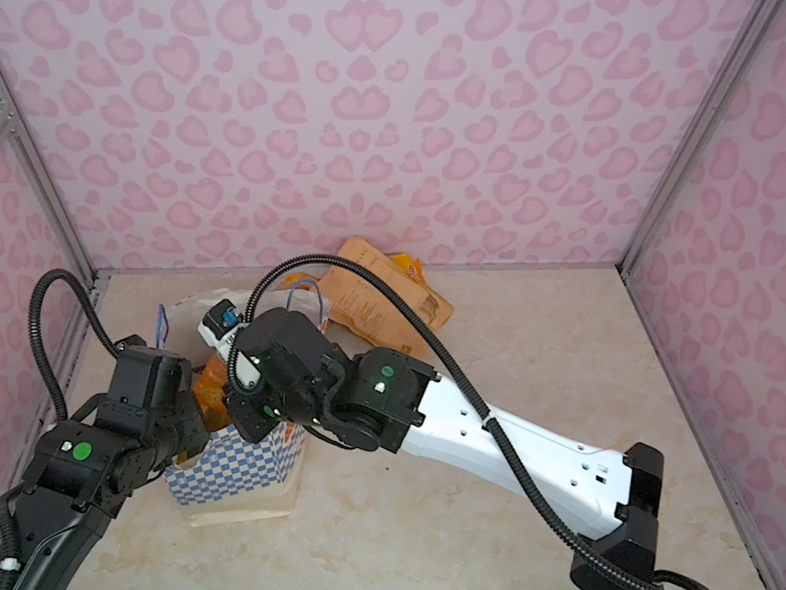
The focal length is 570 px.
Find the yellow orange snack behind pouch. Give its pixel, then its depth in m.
(403, 259), 1.178 m
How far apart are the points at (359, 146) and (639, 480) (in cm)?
76.4
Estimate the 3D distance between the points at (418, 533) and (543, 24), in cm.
81.6
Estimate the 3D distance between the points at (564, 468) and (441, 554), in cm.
46.5
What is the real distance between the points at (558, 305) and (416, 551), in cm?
61.2
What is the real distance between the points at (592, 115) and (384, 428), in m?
0.81
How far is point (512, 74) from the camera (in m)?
0.95
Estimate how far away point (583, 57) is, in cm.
92.8
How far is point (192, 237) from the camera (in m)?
1.19
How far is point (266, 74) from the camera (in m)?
0.94
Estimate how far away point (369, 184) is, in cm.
110.2
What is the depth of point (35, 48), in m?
0.90
